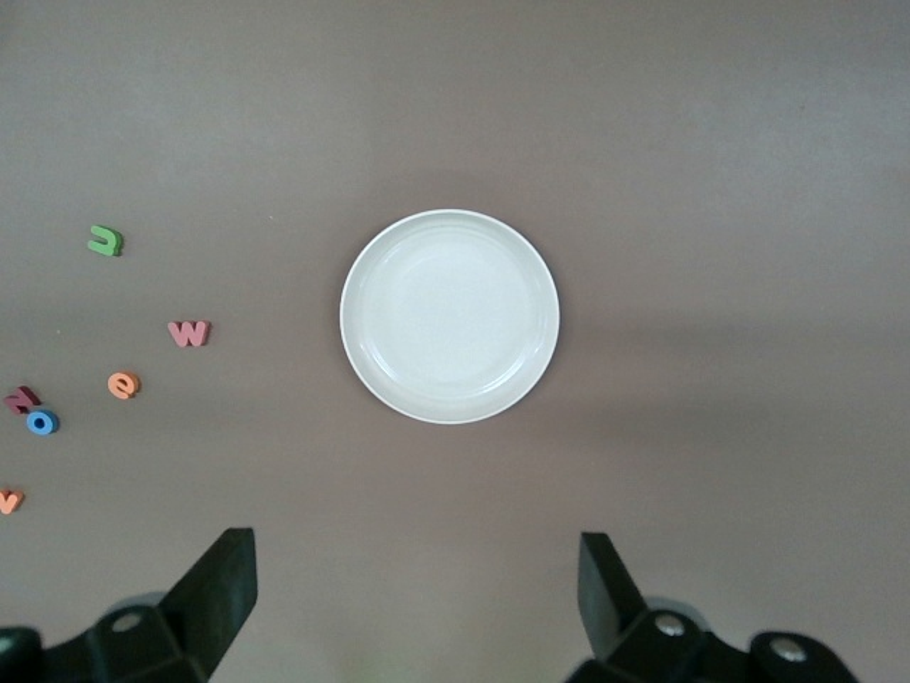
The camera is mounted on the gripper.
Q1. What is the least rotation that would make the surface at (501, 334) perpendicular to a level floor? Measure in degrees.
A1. 87°

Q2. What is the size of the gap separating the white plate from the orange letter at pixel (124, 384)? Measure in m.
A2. 0.212 m

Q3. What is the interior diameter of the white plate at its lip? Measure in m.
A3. 0.188 m

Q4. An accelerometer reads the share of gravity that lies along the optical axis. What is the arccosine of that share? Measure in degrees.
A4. 14°

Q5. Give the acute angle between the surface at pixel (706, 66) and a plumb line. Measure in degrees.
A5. 90°

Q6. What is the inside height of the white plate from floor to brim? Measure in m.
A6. 0.019 m

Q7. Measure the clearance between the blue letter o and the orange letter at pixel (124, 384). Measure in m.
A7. 0.067 m

